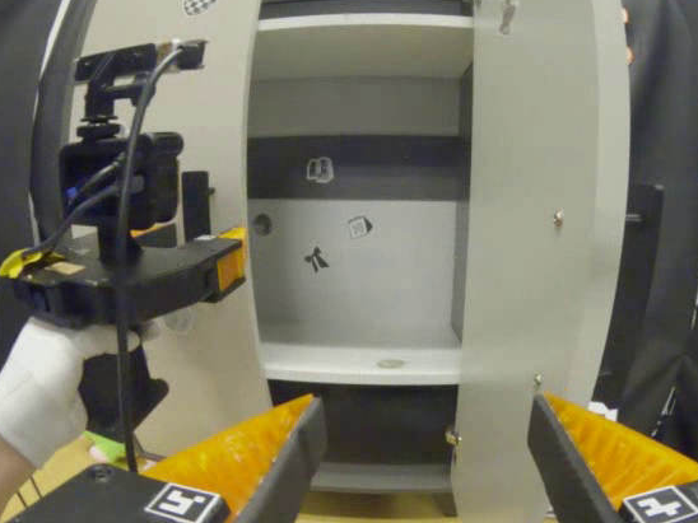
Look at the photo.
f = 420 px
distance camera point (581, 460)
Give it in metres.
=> around 0.091 metres
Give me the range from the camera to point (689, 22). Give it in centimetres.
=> around 64.2 centimetres
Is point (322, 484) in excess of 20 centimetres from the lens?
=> yes
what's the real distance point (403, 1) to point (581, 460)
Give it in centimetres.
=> around 75.7 centimetres
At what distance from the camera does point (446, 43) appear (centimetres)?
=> around 41.0 centimetres
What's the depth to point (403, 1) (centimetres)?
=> around 57.7 centimetres
